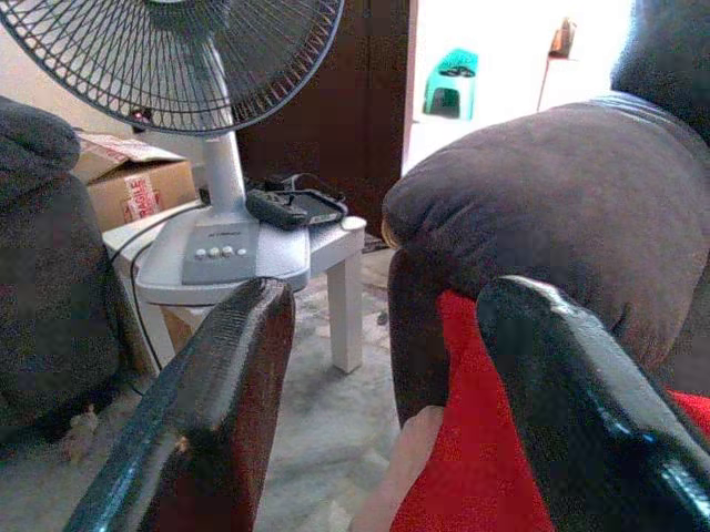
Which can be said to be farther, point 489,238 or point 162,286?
point 162,286

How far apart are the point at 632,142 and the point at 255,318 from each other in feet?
1.96

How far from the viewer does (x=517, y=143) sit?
0.45 m

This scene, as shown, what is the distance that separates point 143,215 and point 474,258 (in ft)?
2.43

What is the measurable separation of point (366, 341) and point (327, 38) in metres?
0.70

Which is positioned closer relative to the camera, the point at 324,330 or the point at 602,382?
the point at 602,382

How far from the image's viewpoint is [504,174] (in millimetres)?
395

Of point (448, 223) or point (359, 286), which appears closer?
point (448, 223)

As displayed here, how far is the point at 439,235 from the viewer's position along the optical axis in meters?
0.40

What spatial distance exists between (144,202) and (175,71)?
470mm

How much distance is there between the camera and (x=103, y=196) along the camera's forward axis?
825 millimetres

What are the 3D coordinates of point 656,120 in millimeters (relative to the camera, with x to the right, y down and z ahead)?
(456, -220, 679)

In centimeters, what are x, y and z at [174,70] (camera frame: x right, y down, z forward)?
(-20.2, -21.1, 48.1)

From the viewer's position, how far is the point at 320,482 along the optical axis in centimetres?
76.5

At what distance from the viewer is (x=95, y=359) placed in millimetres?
821

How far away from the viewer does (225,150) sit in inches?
26.19

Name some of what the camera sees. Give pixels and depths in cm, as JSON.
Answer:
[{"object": "small white table", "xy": [334, 237], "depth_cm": 78.3}, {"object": "dark remote", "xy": [279, 206], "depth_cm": 68.4}]

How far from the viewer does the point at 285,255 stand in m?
0.66
